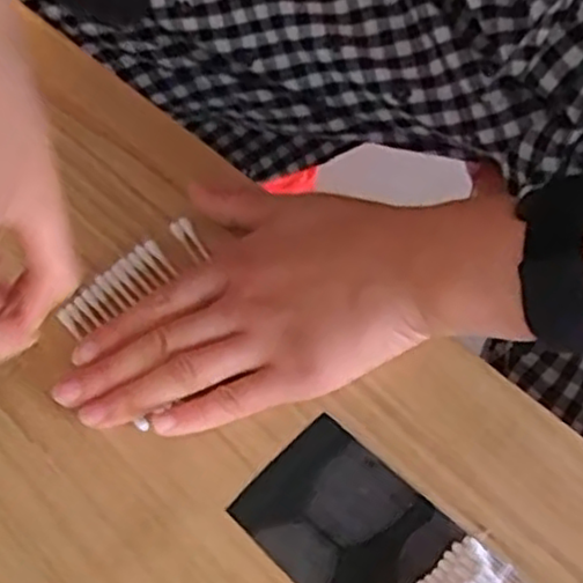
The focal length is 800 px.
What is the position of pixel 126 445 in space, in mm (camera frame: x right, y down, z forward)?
(-71, 68, 345)

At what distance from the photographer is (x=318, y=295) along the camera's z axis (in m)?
0.334

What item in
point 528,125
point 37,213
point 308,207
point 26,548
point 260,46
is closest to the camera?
point 37,213

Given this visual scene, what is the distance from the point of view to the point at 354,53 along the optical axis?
1.486 ft

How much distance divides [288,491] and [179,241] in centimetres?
13.6

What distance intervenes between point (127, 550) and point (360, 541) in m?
0.096

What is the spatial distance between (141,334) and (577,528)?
0.199m

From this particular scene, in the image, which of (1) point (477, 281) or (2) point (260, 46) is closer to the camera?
(1) point (477, 281)

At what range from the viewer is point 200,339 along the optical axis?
341mm

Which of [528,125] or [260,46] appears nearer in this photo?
[528,125]

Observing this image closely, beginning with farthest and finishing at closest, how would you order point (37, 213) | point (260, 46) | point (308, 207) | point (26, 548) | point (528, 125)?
1. point (260, 46)
2. point (528, 125)
3. point (308, 207)
4. point (26, 548)
5. point (37, 213)

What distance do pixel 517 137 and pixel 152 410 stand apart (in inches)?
9.09

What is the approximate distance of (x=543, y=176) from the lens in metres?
0.405

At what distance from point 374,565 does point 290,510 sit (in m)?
0.041

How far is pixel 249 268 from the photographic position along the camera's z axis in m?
0.351

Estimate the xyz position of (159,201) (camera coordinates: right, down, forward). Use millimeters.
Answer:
(-64, -42, 402)

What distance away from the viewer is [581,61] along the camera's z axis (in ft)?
1.236

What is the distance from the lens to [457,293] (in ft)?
1.004

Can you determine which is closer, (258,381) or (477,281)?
(477,281)

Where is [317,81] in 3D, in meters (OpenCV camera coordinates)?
(0.015, -0.116, 0.473)

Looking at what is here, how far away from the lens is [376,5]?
45.4 centimetres

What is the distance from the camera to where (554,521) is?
315mm
